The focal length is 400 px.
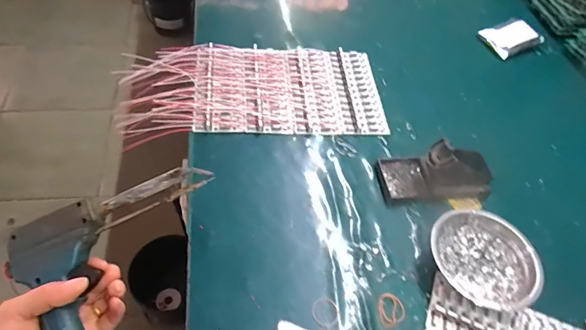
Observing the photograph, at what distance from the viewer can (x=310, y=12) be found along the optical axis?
154.9 centimetres

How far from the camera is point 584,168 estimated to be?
0.625 metres

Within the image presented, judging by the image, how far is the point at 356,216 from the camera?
1.736 feet

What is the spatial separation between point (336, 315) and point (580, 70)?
68.1 centimetres

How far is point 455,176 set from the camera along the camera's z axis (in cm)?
56.2

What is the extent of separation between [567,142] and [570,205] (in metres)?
0.122

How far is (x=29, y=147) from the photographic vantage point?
54.64 inches

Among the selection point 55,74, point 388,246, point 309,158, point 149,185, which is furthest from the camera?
point 55,74

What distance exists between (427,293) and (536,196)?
249 millimetres

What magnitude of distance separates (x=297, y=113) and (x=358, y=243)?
22.5 cm

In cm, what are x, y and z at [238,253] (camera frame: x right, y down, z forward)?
(-6.6, 10.8, 48.2)

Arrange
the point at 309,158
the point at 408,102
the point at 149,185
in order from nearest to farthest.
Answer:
the point at 149,185 < the point at 309,158 < the point at 408,102

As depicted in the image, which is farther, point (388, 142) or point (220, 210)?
point (388, 142)

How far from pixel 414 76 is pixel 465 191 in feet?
0.797

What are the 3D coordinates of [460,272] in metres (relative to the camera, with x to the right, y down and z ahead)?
(0.202, 0.130, 0.484)

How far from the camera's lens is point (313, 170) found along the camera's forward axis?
56.8cm

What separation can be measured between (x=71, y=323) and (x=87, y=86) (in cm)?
155.1

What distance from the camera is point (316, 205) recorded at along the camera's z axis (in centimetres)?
53.6

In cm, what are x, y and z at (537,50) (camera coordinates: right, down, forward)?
(46.9, -21.8, 79.0)

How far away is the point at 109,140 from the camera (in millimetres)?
1369

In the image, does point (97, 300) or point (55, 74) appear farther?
point (55, 74)

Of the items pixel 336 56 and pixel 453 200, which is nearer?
pixel 453 200

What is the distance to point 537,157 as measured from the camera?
0.628m
